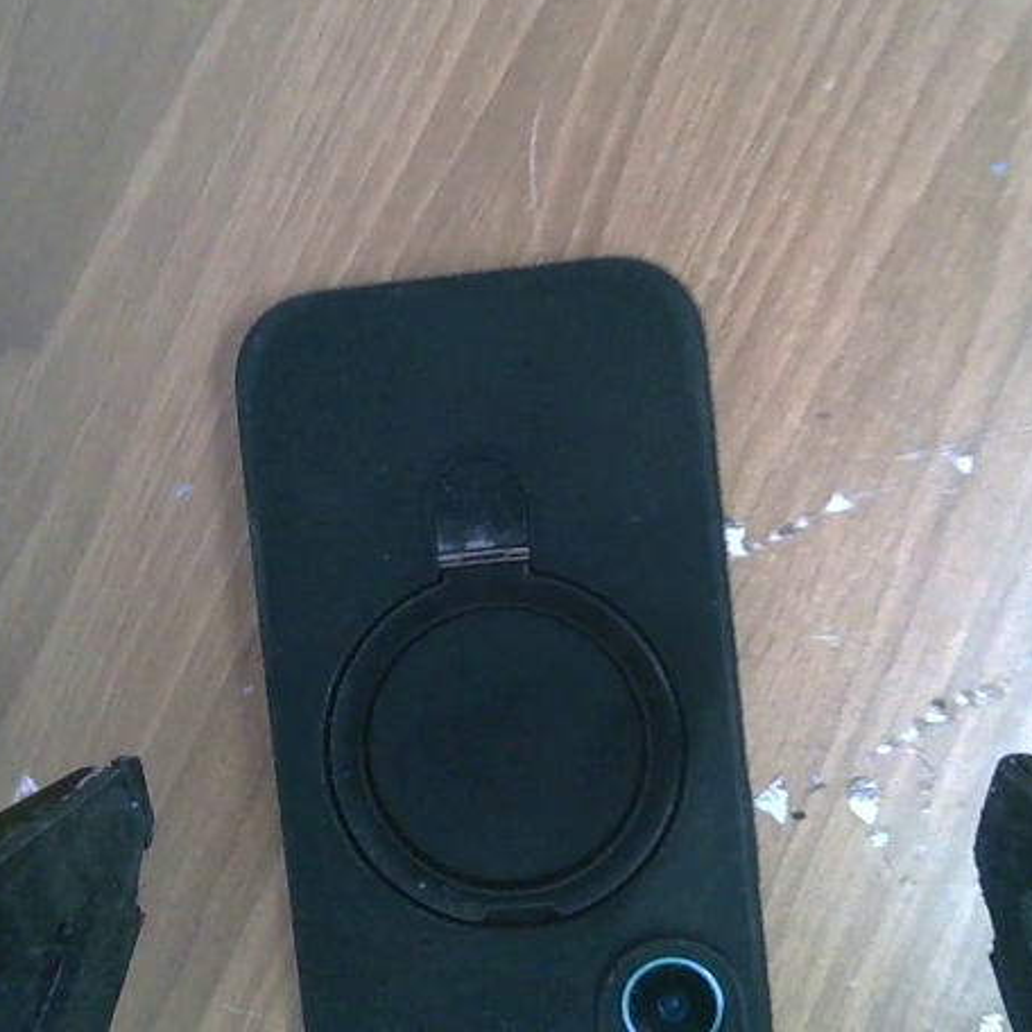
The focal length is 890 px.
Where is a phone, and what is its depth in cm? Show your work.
Location: (480, 449)
Opposite edges: (267, 687), (731, 640)
Span in pixels = sqrt((731 - 267)**2 + (687 - 640)**2) = 466 px
Physical span ~ 7.4 cm
Distance from the camera = focal length * physical span / span in pixels = 890 * 7.4 / 466 = 14.1 cm
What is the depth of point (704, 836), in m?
0.140
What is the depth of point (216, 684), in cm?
15.3
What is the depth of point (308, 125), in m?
0.151
